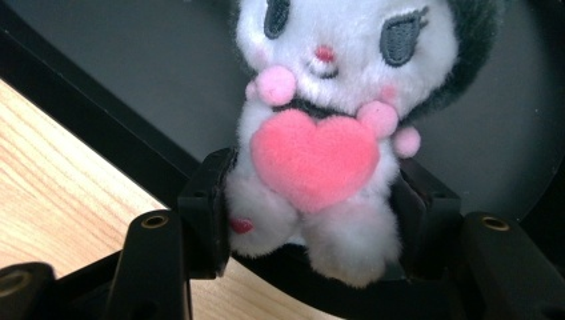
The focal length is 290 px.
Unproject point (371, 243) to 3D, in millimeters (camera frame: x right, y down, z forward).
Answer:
(18, 17, 58)

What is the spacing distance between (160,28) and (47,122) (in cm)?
6.3

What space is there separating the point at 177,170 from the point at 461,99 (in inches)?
4.75

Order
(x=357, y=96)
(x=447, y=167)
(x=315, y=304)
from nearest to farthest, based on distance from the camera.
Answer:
(x=357, y=96) < (x=315, y=304) < (x=447, y=167)

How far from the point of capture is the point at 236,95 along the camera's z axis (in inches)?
4.69

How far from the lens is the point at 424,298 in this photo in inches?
4.28

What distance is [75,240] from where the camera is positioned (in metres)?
0.13

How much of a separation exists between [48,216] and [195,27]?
0.10 metres

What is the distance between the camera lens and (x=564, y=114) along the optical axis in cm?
11.5

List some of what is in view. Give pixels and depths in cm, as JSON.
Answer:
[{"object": "black oval metal tray", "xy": [121, 112], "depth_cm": 12.0}]

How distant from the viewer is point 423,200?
7.0cm

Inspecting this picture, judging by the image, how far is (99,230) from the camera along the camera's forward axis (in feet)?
0.42

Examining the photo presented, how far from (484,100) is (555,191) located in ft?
0.15

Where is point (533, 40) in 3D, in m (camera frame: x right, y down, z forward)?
(0.099, -0.047, 0.114)

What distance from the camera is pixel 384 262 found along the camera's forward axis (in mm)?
60

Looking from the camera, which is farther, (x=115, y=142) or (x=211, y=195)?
(x=115, y=142)

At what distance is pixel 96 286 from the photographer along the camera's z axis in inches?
2.40

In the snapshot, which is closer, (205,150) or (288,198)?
(288,198)
